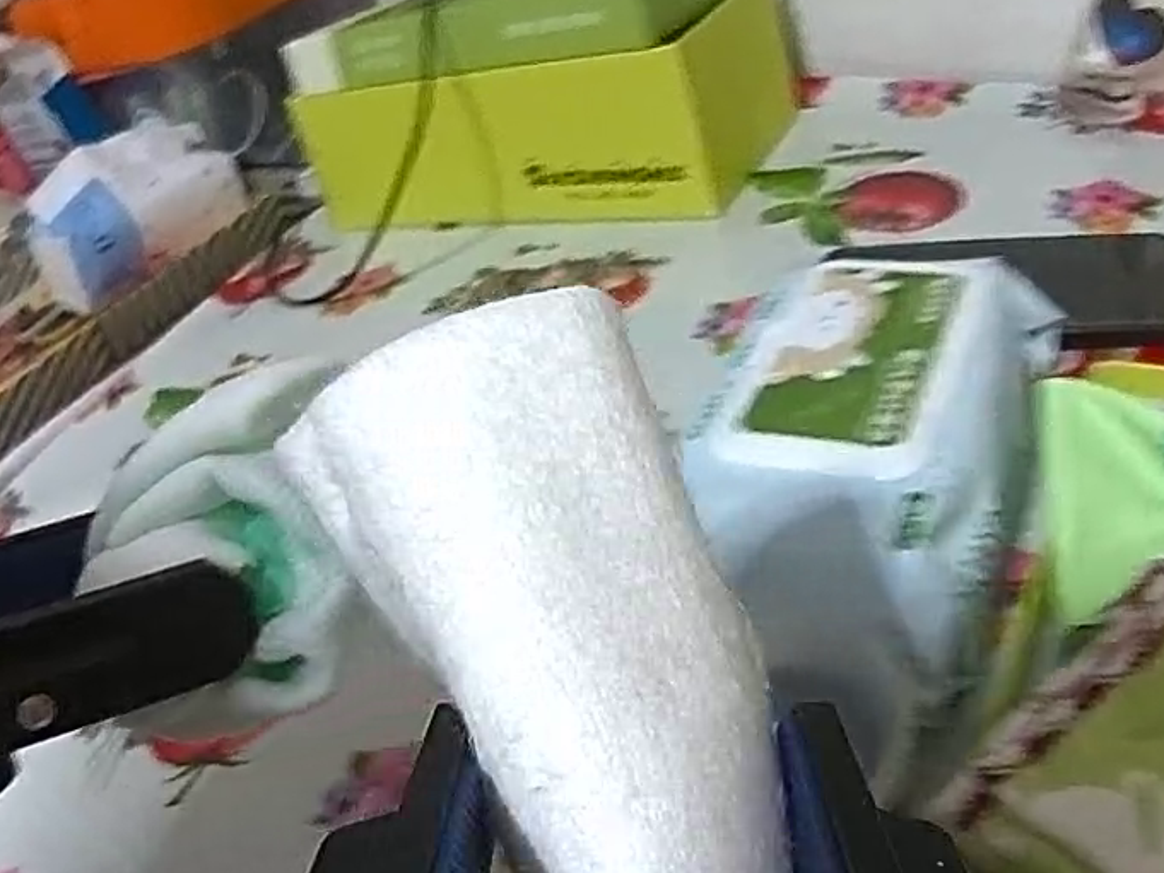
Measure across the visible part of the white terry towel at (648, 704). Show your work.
Physical span: about 3.2 cm
Edges: (495, 784), (756, 649)
Span in the image = sqrt((756 - 495)^2 + (784 - 649)^2) = 294 px
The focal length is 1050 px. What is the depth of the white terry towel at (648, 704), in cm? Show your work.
Depth = focal length * physical span / span in the image = 1050 * 3.2 / 294 = 11.4 cm
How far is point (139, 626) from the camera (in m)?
0.139
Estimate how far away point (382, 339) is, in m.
0.520
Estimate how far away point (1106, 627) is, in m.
0.218
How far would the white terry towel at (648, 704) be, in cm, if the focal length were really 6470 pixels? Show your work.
Depth = focal length * physical span / span in the image = 6470 * 3.2 / 294 = 70.4 cm
